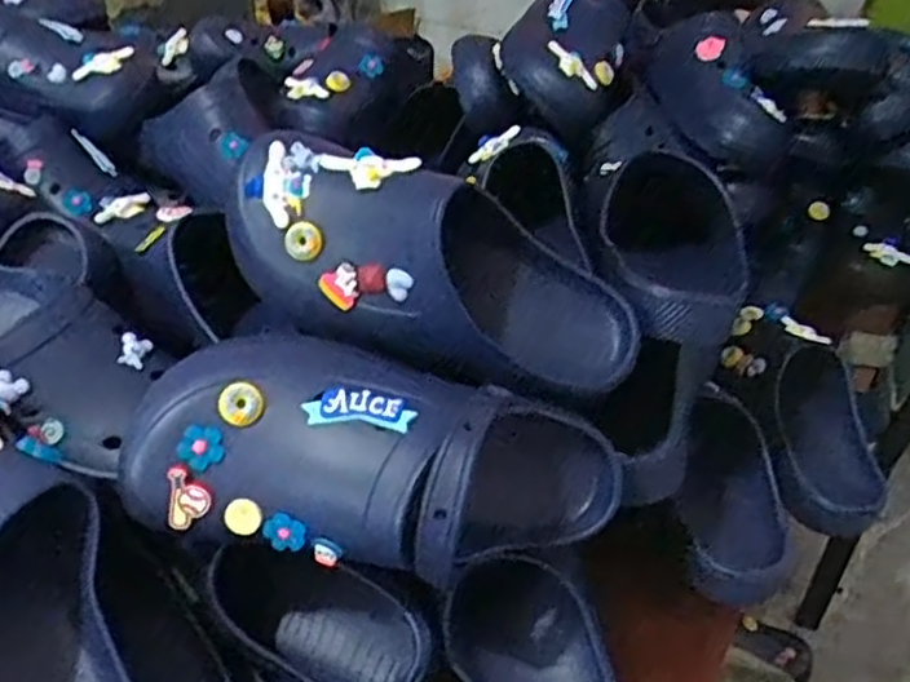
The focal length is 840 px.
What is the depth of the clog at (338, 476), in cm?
49.9
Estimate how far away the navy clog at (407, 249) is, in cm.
53.6
